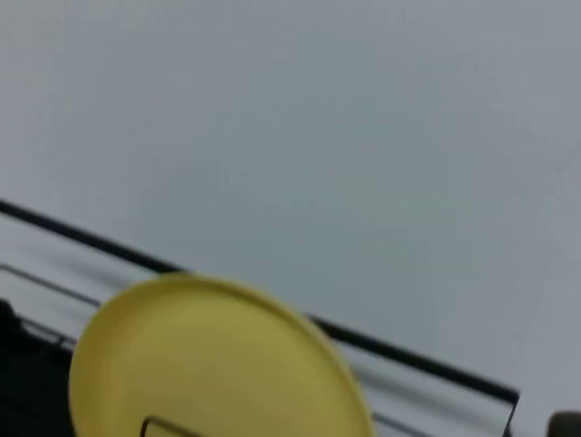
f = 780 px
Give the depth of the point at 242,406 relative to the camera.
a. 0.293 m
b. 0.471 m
b
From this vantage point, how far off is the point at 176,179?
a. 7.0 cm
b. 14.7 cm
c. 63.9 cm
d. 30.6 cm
c
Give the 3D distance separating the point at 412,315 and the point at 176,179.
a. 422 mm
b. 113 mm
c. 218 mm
c
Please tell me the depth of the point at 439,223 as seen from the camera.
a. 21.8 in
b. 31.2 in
a
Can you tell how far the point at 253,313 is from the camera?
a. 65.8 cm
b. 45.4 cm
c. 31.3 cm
b
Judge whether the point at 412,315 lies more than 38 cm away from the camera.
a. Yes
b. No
a
